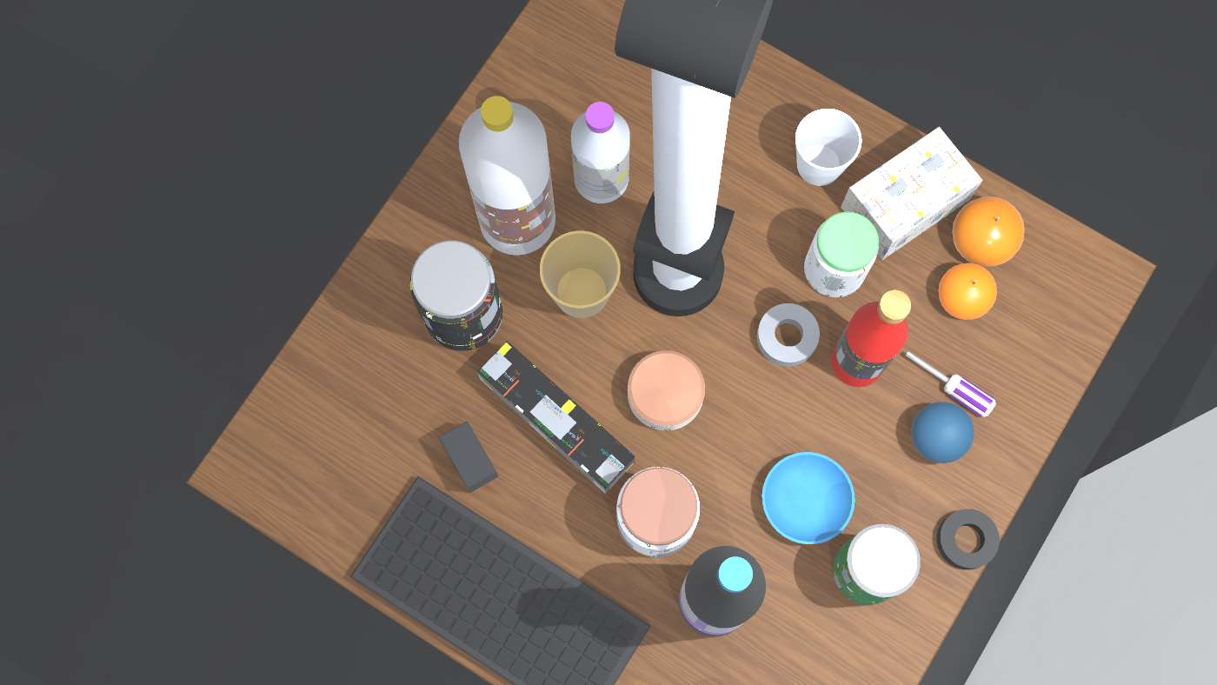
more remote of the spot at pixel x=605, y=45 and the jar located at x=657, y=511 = spot at pixel x=605, y=45
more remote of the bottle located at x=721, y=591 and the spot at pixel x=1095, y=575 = spot at pixel x=1095, y=575
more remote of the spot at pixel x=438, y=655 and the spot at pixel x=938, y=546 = spot at pixel x=438, y=655
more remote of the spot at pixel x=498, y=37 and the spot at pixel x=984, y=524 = spot at pixel x=498, y=37
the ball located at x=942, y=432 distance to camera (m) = 1.57
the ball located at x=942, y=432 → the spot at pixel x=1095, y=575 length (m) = 0.61
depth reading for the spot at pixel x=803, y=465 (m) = 1.62
